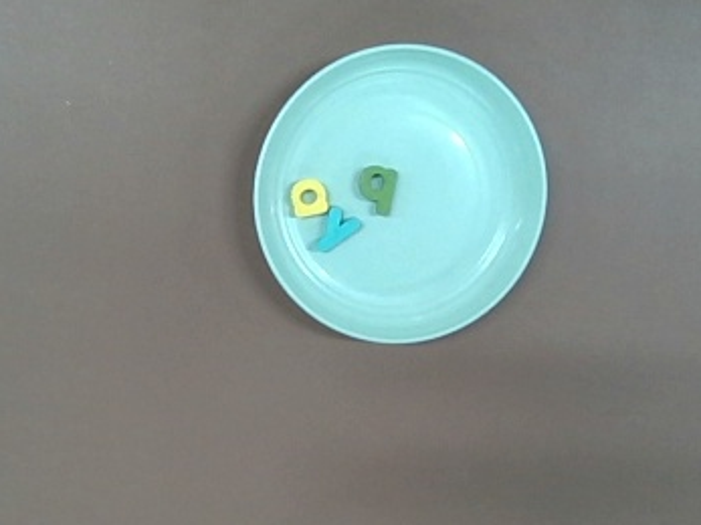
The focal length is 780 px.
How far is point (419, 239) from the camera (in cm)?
55.2
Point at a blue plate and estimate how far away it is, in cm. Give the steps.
Position in the image: (411, 108)
Endpoints: (401, 45), (401, 342)
Apparent span = 342 − 45 = 297 px
Actual span ≈ 19.8 cm
Depth = focal length × actual span ÷ apparent span = 780 × 19.8 ÷ 297 = 52.0 cm
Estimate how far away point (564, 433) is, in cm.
59.5
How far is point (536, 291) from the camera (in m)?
0.569
